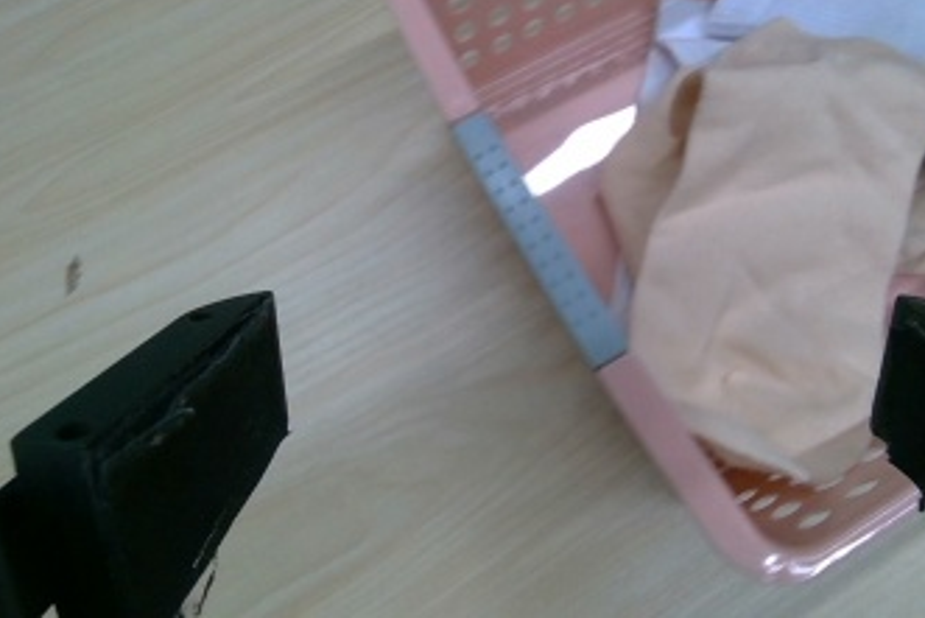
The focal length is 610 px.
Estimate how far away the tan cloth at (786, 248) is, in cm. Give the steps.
Actual size ~ 9.9 cm
Edge pixels: (607, 204), (889, 274)
Size in pixels = sqrt((889 - 607)**2 + (274 - 204)**2) = 291 px
Distance from the camera = focal length * actual size / size in pixels = 610 * 9.9 / 291 = 20.8 cm
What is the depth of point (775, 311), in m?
0.201
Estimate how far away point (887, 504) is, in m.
0.142
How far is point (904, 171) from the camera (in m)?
0.199
